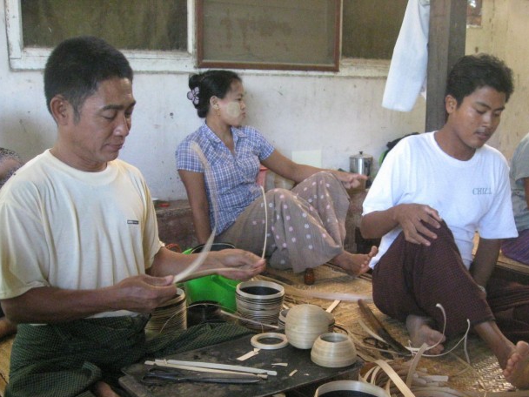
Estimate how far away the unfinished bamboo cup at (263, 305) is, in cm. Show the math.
Opposite edges: (235, 302), (283, 302)
True size ~ 24.0 cm
Size in pixels = 283 - 235 = 48 px
Focal length ~ 620 px
Distance from the camera = focal length * true size / size in pixels = 620 * 24.0 / 48 = 310.0 cm
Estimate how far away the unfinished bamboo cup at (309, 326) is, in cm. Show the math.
Opposite edges: (284, 322), (333, 322)
True size ~ 18.7 cm
Size in pixels = 333 - 284 = 49 px
Distance from the camera = focal length * true size / size in pixels = 620 * 18.7 / 49 = 236.6 cm
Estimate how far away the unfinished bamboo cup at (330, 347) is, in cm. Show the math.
Opposite edges: (310, 352), (357, 352)
True size ~ 16.8 cm
Size in pixels = 357 - 310 = 47 px
Distance from the camera = focal length * true size / size in pixels = 620 * 16.8 / 47 = 221.6 cm
